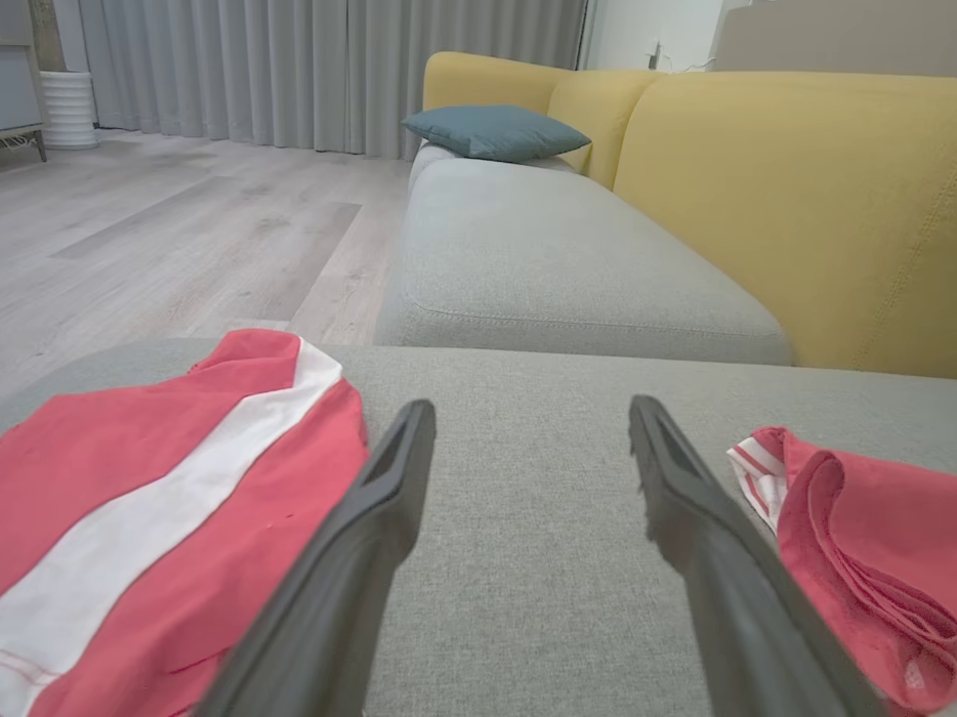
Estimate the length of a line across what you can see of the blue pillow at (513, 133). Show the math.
True span ≈ 64.9 cm
Endpoints: (403, 121), (589, 142)
Span in the image = √((589 - 403)² + (142 - 121)²) = 187 px
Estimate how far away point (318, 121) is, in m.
3.243
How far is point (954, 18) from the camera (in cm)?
83.0
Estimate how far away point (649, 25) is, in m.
2.139
